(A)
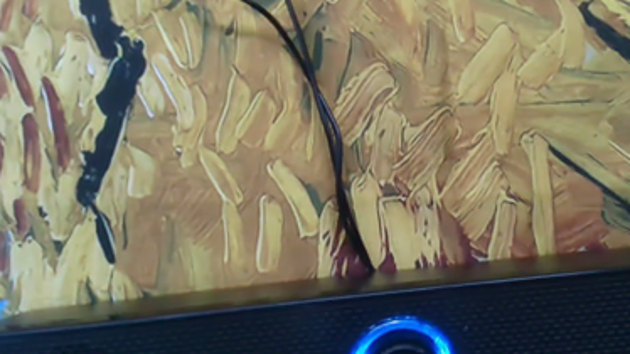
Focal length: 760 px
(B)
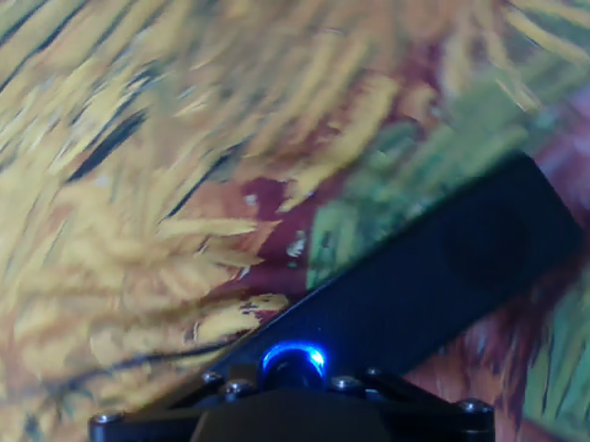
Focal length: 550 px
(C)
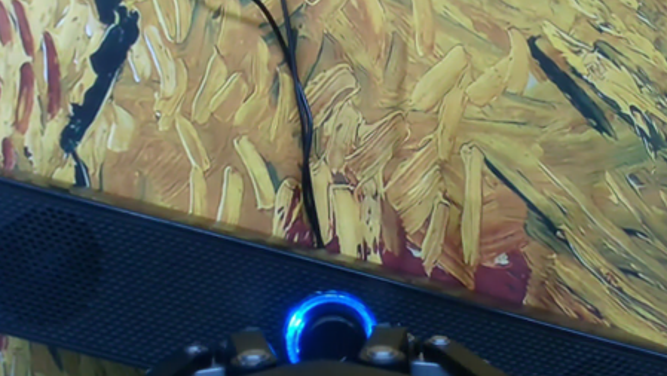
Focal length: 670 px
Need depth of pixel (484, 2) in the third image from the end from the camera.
328 mm

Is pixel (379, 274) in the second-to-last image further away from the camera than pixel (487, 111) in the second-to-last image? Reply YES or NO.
NO

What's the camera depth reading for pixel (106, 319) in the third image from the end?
273 mm

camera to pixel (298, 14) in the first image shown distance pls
329 mm

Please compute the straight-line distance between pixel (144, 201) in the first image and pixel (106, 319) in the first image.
69 mm

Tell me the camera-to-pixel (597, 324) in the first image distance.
262 mm

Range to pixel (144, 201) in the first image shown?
330 mm

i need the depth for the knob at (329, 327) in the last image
227 mm

